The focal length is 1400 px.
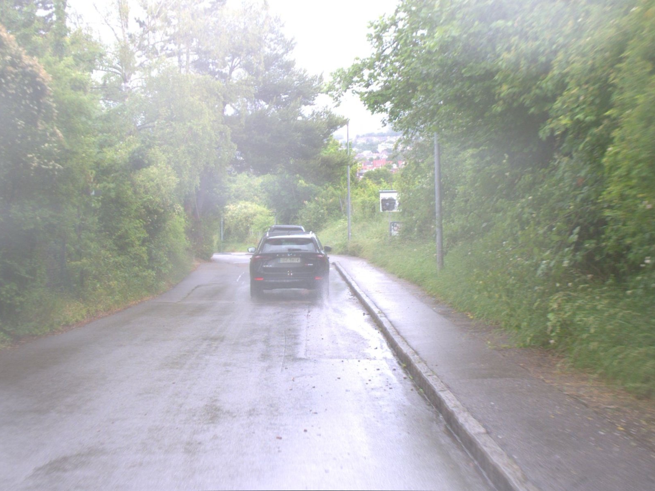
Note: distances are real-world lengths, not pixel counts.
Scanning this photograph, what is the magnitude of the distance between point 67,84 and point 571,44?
8.93 meters

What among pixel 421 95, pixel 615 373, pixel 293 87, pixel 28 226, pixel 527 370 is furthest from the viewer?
pixel 293 87

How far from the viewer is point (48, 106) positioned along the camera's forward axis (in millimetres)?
17456

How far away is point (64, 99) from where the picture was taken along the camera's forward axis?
58.5 feet

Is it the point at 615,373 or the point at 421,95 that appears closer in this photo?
the point at 615,373

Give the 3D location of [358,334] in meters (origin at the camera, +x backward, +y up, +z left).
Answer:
(-20.06, -1.26, -0.45)

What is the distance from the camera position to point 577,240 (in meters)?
14.7

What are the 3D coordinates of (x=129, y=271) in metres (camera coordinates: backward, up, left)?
(-27.78, -0.50, 3.91)

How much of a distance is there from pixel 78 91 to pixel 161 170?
44.5 ft

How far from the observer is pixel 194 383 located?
14165mm

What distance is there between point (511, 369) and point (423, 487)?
5.34 m

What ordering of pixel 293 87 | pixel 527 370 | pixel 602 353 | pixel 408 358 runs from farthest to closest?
pixel 293 87
pixel 408 358
pixel 527 370
pixel 602 353

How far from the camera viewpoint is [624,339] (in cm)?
1184

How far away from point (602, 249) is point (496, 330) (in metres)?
5.32

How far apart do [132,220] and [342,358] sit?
12687mm

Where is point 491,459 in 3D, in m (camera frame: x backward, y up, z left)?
(-9.03, -1.36, -1.06)

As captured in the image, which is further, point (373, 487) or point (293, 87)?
point (293, 87)

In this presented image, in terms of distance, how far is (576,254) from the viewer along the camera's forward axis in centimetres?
1333

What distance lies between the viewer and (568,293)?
14337 millimetres

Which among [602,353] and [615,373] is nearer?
[602,353]

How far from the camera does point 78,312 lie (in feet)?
71.3

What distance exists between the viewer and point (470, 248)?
29233 millimetres

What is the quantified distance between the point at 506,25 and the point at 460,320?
8.04m
